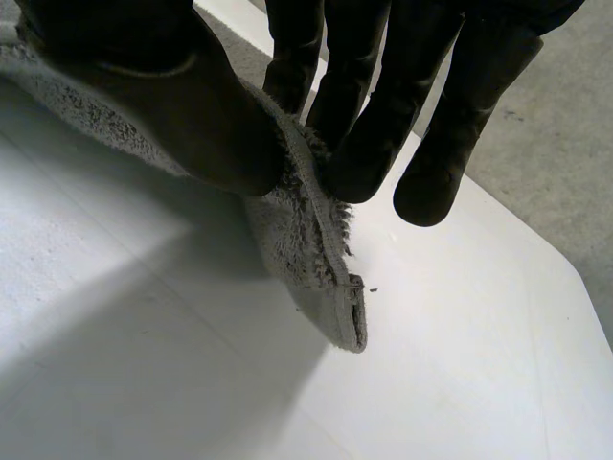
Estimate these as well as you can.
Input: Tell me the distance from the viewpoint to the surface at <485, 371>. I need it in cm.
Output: roughly 23.9 centimeters
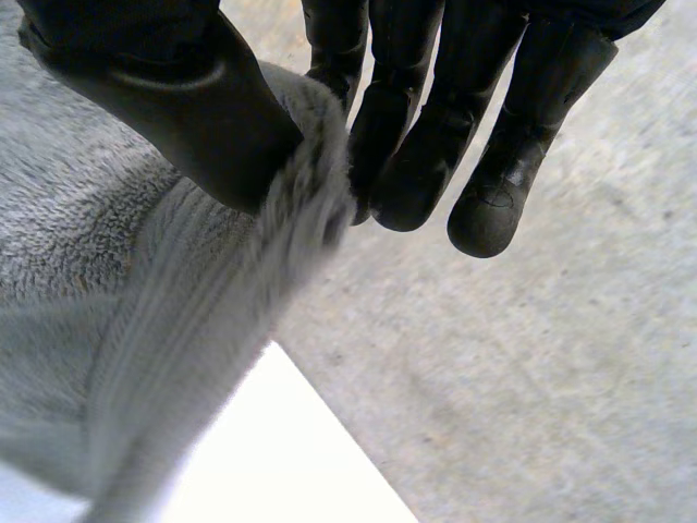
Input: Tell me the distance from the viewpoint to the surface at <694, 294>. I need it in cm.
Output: roughly 58.2 centimeters
